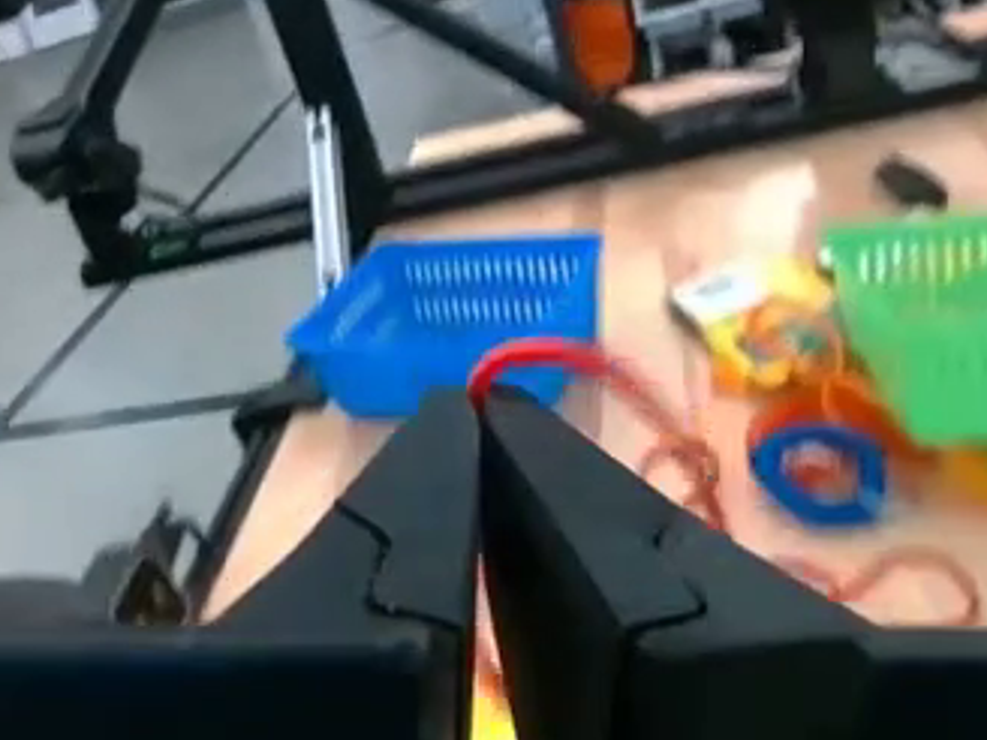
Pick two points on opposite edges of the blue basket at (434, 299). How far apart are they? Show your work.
Real span: about 17.0 cm
Edges: (310, 365), (599, 245)
Span in pixels = sqrt((599 - 310)^2 + (365 - 245)^2) = 313 px
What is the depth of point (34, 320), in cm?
308.0
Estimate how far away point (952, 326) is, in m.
0.337
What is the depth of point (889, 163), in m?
0.579
